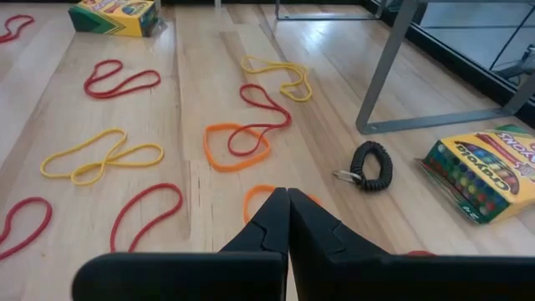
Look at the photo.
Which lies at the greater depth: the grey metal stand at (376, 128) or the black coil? The grey metal stand
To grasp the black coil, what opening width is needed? 1.5 in
